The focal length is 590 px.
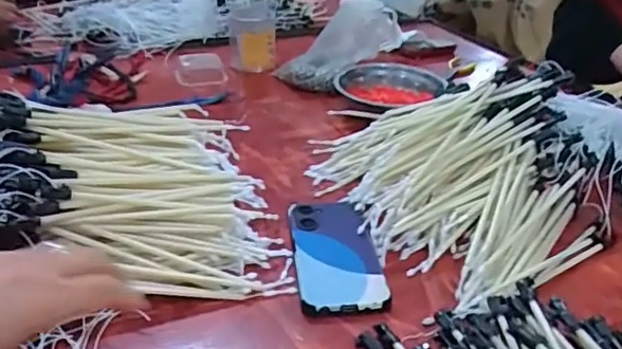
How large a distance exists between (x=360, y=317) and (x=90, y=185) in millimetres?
260

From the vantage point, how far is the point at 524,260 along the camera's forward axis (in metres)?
0.54

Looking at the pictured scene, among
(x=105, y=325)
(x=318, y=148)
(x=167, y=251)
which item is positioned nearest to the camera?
(x=105, y=325)

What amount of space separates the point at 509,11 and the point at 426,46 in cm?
68.8

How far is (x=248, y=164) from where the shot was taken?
0.73m

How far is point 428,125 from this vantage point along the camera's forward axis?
2.152 feet

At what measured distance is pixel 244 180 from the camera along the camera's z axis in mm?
603

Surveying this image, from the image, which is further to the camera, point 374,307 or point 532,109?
point 532,109

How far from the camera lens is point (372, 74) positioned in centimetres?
94.2

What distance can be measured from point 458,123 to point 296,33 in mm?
705

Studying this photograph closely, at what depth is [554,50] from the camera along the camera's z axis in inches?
43.09

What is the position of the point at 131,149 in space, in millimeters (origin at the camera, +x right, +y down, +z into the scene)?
(-180, -25, 588)

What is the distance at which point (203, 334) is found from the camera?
47.8cm

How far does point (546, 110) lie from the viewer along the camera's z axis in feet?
2.12

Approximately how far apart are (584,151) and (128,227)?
0.48 meters

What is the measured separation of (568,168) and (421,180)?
16.9 cm

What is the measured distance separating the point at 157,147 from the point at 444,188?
0.991 feet

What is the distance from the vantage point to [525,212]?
23.05 inches

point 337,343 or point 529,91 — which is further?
point 529,91

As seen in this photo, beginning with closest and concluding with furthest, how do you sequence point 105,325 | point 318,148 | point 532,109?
1. point 105,325
2. point 532,109
3. point 318,148

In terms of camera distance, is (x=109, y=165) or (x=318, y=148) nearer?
(x=109, y=165)

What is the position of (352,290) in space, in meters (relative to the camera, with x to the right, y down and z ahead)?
(0.036, 0.101, 0.510)

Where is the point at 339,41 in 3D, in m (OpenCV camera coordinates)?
(0.046, -0.217, 0.961)
